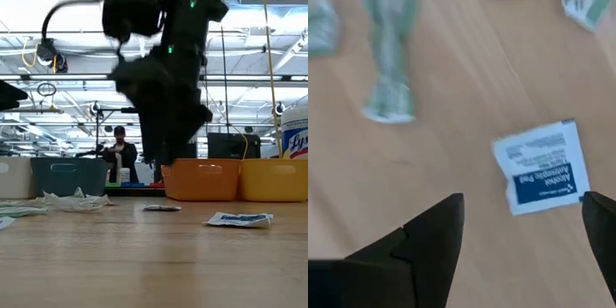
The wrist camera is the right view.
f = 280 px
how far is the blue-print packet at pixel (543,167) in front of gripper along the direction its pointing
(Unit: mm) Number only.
52

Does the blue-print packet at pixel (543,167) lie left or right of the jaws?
right

